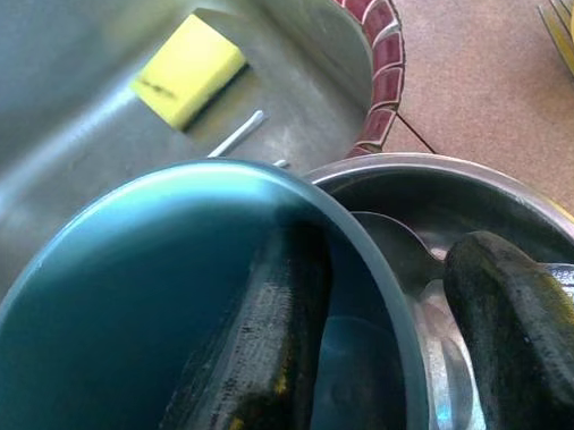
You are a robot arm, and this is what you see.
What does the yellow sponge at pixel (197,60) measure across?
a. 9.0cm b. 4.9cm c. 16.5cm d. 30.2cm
a
